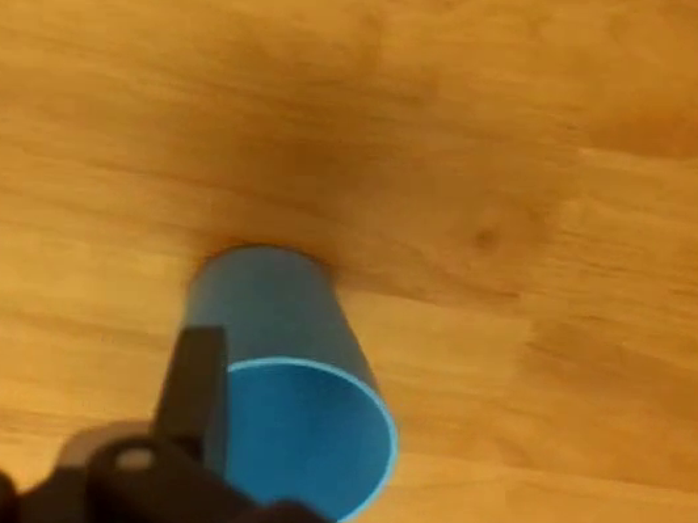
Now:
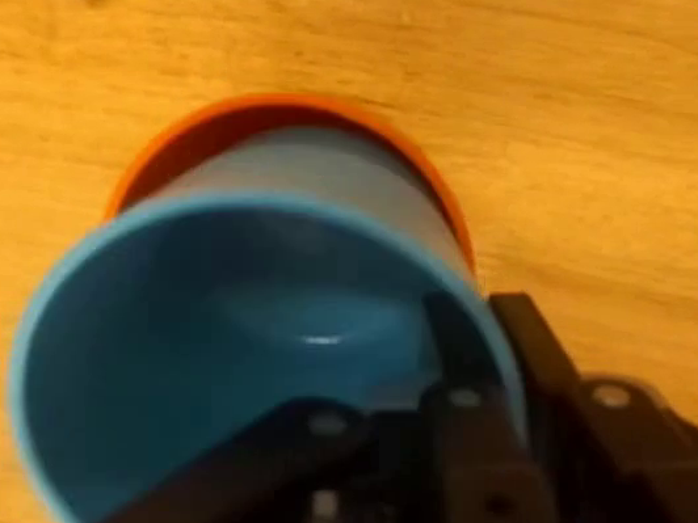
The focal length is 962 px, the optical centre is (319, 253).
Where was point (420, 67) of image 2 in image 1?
out of view
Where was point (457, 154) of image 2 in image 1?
out of view
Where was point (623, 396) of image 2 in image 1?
on the gripper
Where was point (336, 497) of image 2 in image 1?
on the gripper
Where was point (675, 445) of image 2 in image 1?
on the gripper
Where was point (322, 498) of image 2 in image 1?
on the gripper
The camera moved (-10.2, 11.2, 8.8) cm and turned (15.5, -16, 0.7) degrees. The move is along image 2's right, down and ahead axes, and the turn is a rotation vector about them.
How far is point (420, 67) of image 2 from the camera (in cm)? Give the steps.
Same point in image 1: out of view, so can't triangulate
Estimated depth ≈ 26.7 cm
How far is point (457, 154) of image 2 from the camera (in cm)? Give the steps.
Same point in image 1: out of view, so can't triangulate
Estimated depth ≈ 27.1 cm
